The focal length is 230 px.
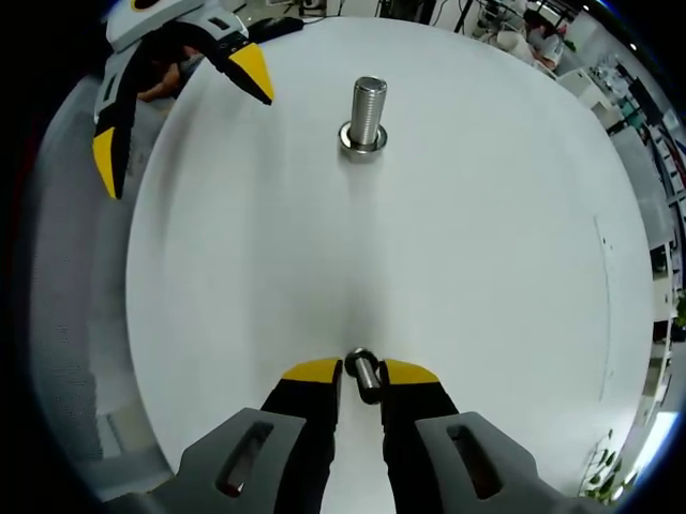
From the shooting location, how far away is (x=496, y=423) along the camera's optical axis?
12.9cm

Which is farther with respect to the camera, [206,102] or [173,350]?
[206,102]

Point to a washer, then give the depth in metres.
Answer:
(362, 139), 0.143 metres

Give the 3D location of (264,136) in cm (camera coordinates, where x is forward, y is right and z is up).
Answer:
(16.6, -7.5, 11.0)

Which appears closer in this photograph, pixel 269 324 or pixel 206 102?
pixel 269 324

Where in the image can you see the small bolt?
[363,377]

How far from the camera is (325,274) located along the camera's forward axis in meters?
0.15

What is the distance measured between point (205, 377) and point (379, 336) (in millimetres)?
133

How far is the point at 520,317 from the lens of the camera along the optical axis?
5.79 inches

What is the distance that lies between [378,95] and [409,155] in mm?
72

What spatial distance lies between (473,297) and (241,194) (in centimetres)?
19.0

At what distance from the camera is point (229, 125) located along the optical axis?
169 millimetres

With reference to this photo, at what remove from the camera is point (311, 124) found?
170 mm

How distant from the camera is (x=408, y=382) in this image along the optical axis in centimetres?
8.0

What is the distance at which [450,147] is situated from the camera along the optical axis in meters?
0.17

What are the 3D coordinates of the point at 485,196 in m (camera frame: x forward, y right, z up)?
(0.165, 0.115, 0.057)

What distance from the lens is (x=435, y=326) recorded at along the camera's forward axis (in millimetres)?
144

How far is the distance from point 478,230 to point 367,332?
0.12 metres
